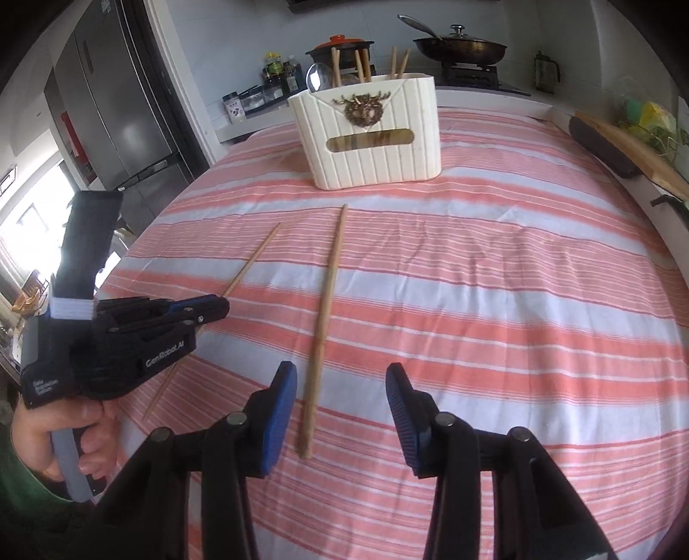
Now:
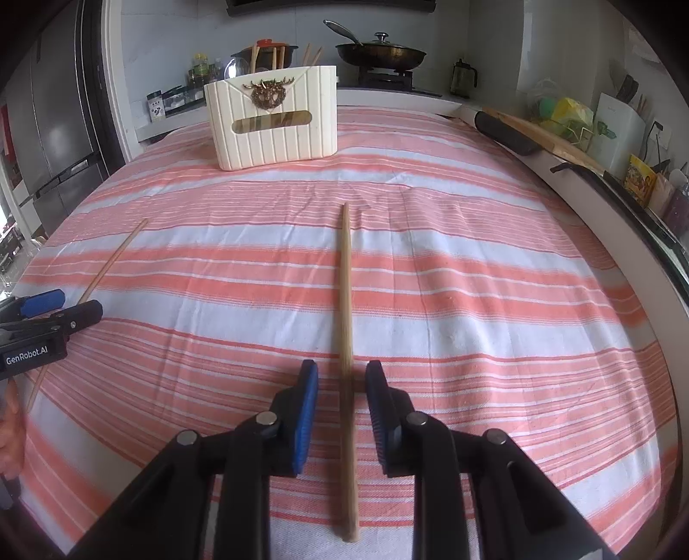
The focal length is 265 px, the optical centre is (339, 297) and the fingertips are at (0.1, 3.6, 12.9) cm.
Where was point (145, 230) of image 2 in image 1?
[240, 259]
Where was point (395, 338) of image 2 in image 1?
[499, 423]
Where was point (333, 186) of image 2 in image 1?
[444, 223]
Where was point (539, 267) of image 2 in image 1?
[637, 336]
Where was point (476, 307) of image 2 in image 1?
[575, 390]
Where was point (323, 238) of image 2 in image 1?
[439, 297]
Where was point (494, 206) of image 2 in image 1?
[600, 252]
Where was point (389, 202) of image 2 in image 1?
[502, 248]
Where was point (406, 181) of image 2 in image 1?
[517, 218]
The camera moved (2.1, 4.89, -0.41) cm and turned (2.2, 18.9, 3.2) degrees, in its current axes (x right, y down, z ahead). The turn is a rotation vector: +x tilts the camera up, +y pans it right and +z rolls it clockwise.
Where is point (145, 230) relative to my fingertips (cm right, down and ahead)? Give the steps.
In image 1: (240, 259)
Lens distortion: too large to triangulate
Depth ≈ 21.7 cm
Right of the camera ≈ -20.4 cm
Down from the camera ≈ -7.1 cm
From the fingertips = (right, down, depth) − fingertips = (-20.4, -7.1, 21.7) − (0.1, 3.6, 12.9) = (-20.5, -10.7, 8.8) cm
If I closed now, would that point be between the fingertips? no
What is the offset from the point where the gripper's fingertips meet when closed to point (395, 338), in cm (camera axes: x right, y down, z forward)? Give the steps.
In image 1: (499, 423)
Lens distortion: too large to triangulate
Depth ≈ 14.0 cm
Right of the camera = (x − centre x) × depth ÷ focal length = (395 − 339) × 14.0 ÷ 265 = 3.0 cm
Down from the camera = (y − centre y) × depth ÷ focal length = (338 − 297) × 14.0 ÷ 265 = 2.2 cm
From the fingertips = (right, down, depth) − fingertips = (3.0, 2.2, 14.0) − (0.1, 3.6, 12.9) = (2.9, -1.4, 1.1) cm
If I closed now, would that point be between the fingertips? maybe
